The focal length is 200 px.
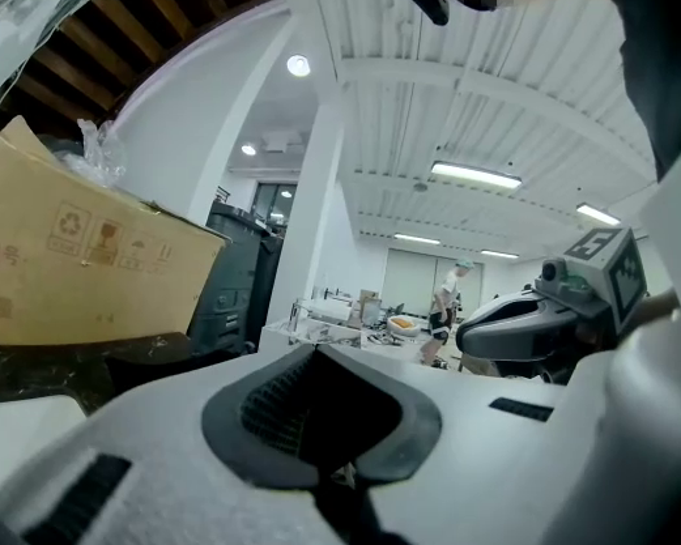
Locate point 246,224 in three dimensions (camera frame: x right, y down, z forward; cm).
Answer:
(-52.9, -26.9, 100.6)

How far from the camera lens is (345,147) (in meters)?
2.383

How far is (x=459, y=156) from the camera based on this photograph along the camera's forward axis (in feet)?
7.101

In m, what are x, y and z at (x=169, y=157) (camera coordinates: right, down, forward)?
(-0.735, -0.489, 0.570)

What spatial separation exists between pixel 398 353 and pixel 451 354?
1037mm

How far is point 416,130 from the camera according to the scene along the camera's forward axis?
1.899 m

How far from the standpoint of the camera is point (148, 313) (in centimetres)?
29.0

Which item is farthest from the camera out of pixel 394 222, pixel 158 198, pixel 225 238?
pixel 394 222

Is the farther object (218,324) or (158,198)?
(218,324)

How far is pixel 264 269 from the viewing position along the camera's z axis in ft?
4.888

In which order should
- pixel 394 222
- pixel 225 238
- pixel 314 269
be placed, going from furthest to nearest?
pixel 394 222 > pixel 314 269 > pixel 225 238

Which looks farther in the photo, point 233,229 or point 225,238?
point 233,229

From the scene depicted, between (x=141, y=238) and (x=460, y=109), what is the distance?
2.562 meters

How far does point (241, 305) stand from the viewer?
111.5 cm

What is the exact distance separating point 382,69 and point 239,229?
68.30 inches

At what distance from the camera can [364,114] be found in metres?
1.805

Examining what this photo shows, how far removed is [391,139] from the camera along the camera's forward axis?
7.007 feet

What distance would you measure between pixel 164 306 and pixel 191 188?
1.480 ft

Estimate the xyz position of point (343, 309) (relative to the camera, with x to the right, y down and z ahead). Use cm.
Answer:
(3.3, 41.8, 225.2)

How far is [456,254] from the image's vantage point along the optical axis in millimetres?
4906

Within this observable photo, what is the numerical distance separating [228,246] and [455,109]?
241.2 cm

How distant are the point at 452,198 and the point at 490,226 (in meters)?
1.527

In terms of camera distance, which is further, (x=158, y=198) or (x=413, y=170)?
(x=413, y=170)
